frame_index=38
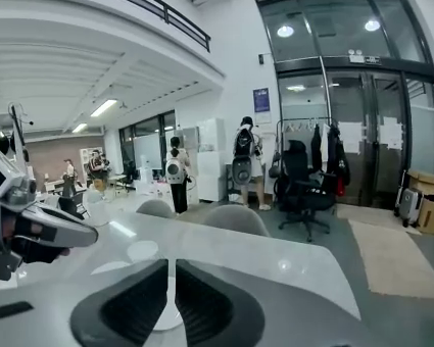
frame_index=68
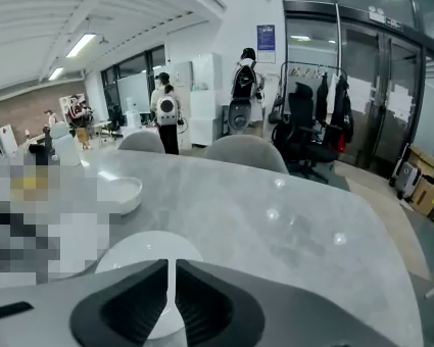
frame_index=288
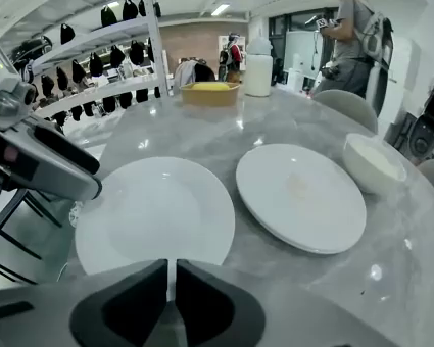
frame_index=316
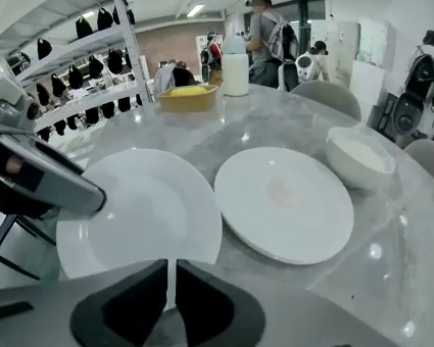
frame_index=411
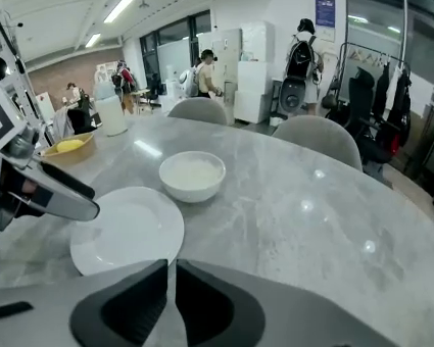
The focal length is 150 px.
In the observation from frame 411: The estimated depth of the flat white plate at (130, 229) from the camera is 0.2 meters.
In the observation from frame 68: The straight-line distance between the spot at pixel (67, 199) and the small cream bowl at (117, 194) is 0.2 meters.
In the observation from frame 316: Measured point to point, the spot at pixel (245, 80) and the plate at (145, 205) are 0.5 meters apart.
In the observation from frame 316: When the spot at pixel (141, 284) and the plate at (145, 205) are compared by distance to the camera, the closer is the spot at pixel (141, 284).
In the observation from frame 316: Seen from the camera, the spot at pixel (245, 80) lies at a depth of 0.5 meters.
